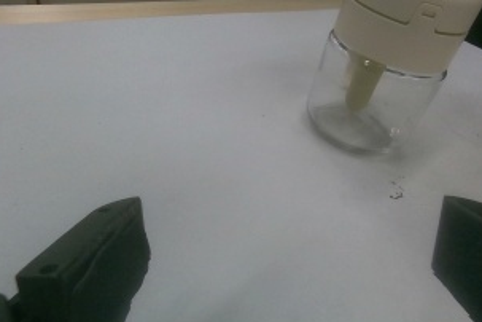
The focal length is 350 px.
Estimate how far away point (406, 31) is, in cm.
19.4
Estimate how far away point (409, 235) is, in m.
0.213
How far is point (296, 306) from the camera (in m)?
0.163
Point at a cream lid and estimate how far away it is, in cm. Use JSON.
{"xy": [406, 34], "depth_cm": 19.5}
